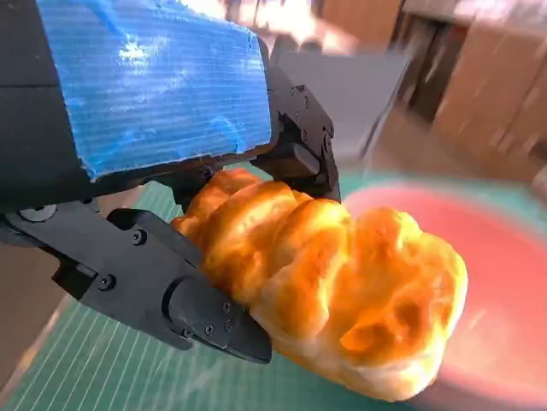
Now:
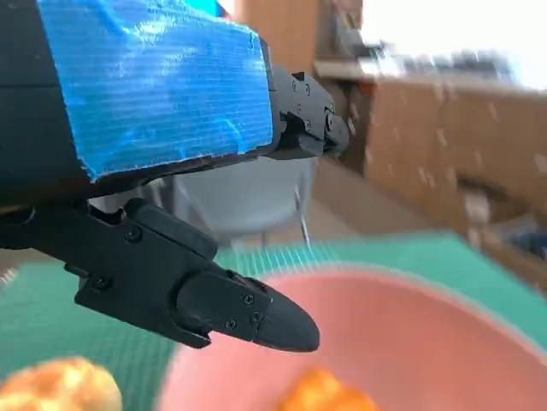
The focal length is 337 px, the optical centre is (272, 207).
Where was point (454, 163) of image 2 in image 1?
[536, 129]
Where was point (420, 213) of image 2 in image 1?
[482, 176]
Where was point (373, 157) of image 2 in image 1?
[445, 109]
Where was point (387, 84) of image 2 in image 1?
[480, 29]
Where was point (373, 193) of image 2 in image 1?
[436, 148]
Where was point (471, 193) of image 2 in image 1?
[546, 163]
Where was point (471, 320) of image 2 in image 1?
[525, 246]
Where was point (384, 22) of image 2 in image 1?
out of view
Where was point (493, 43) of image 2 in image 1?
out of view
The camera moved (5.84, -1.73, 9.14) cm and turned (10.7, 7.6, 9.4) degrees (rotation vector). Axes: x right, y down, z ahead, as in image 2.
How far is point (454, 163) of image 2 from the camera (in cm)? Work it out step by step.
Same point in image 1: (536, 129)
Lens distortion: small
Corrected for the turn = (536, 129) rotated by (-10.7, -7.6, -9.4) degrees = (454, 163)
Shift in x = 454 - 454 = 0 px, too small to triangulate
Estimated depth: about 196.5 cm
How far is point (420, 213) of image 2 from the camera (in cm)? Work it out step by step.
Same point in image 1: (482, 176)
Lens distortion: small
Corrected for the turn = (482, 176) rotated by (-10.7, -7.6, -9.4) degrees = (421, 211)
Shift in y = 211 - 213 = -2 px, too small to triangulate
Estimated depth: about 218.1 cm
